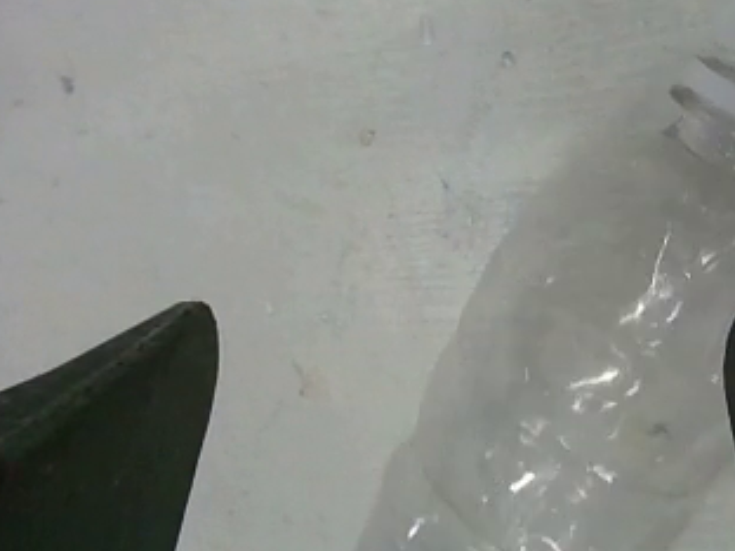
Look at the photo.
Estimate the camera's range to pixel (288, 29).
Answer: 23.6cm
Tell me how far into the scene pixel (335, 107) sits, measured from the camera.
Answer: 23.8cm
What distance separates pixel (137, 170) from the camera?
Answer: 27.3cm
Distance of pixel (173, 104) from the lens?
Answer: 25.9cm
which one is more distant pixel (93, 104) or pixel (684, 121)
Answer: pixel (93, 104)
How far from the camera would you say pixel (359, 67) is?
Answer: 23.1cm
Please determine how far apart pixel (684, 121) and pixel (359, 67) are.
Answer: 8.1cm
